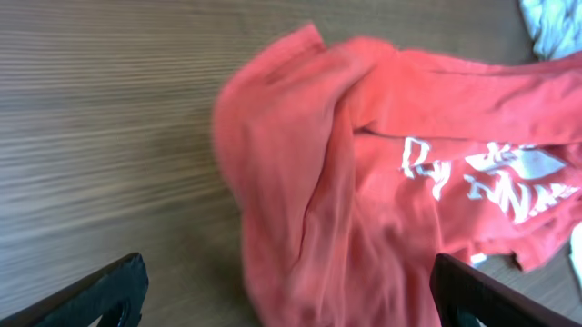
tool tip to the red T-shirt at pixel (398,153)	162 millimeters
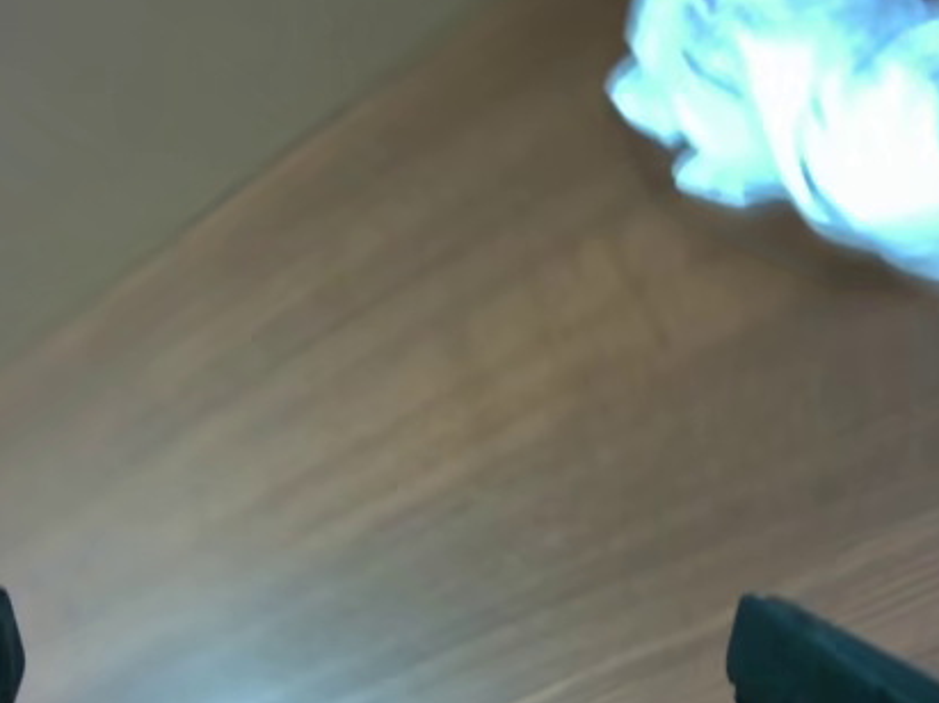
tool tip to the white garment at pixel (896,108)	318 millimeters
